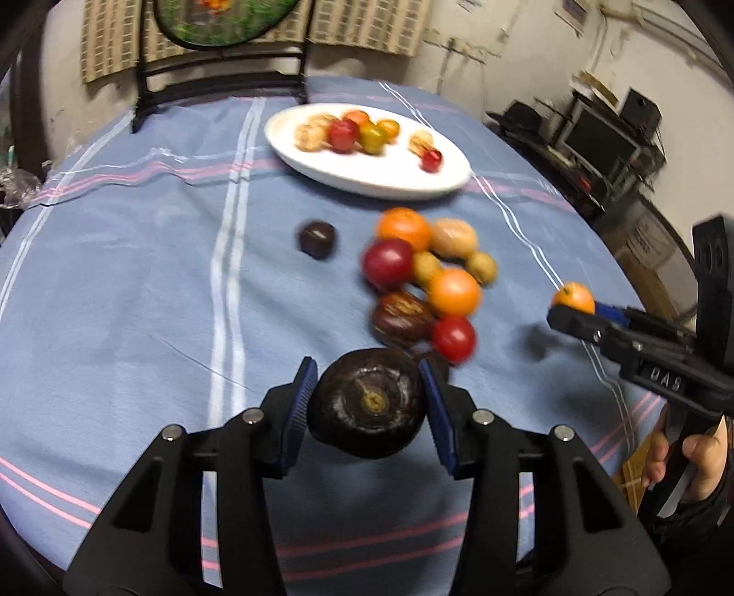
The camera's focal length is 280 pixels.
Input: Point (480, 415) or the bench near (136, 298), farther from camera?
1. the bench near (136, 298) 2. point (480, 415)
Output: 1
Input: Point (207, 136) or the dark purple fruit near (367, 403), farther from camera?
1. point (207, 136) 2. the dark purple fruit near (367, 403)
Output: 1
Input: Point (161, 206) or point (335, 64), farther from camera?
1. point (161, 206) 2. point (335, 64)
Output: 2
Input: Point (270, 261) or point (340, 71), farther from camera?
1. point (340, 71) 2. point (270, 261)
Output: 1
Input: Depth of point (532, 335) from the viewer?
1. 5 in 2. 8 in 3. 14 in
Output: 2
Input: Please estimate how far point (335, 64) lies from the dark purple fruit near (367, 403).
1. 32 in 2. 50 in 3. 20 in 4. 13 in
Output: 2
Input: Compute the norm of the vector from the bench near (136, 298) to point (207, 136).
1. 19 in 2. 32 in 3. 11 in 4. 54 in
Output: 3
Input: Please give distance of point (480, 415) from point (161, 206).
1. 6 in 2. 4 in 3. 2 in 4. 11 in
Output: 4
